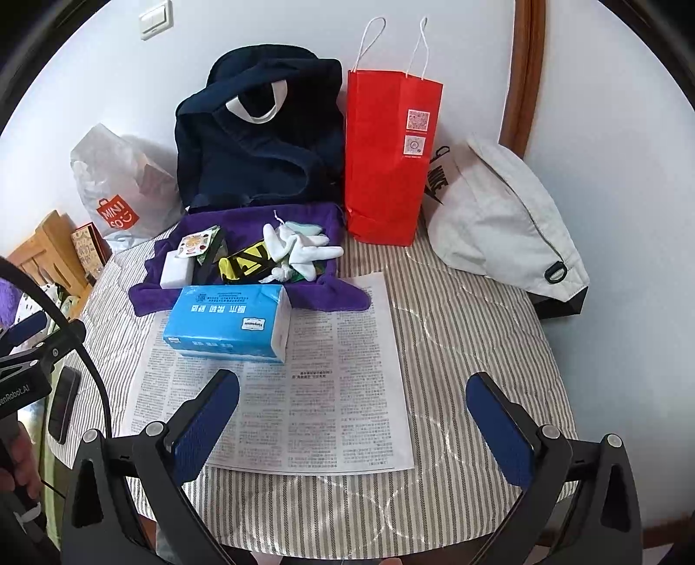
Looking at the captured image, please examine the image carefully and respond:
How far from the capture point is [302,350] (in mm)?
329

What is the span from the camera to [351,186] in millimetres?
374

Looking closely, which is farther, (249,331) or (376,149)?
(376,149)

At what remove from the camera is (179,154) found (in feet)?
1.453

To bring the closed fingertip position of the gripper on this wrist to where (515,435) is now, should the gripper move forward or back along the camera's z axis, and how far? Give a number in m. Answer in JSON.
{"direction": "back", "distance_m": 0.066}

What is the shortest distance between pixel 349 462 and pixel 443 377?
0.150 meters

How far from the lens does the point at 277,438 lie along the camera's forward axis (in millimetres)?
253

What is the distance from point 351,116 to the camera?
11.57 inches

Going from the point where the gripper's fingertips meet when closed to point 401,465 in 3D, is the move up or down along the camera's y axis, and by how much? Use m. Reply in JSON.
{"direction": "down", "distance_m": 0.139}

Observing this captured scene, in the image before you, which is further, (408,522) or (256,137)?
(256,137)

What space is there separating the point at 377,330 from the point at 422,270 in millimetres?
136

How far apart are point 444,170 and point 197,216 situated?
1.623 ft

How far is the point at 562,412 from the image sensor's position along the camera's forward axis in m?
0.256

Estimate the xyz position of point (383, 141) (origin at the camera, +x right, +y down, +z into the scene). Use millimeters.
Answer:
(40, -203, 309)

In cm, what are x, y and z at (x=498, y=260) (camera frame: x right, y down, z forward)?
(20.3, -4.9, 33.2)

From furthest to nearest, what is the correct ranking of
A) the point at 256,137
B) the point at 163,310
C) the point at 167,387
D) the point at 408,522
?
the point at 256,137, the point at 163,310, the point at 167,387, the point at 408,522

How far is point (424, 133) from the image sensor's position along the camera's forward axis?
11.58 inches

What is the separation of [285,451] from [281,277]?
0.764ft

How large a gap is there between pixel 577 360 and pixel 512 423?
18.44 inches

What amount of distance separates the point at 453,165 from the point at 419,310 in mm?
277

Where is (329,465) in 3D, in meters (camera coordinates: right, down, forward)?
(-0.024, 0.174, 0.234)

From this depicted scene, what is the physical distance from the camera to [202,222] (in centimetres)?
47.1

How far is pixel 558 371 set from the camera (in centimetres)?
29.6

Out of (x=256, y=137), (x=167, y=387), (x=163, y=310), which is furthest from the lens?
(x=256, y=137)

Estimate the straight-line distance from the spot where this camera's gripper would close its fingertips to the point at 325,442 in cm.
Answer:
17.3

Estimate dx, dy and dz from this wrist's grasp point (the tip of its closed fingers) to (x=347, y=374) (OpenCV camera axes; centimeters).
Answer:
(-0.7, 5.6, 17.7)
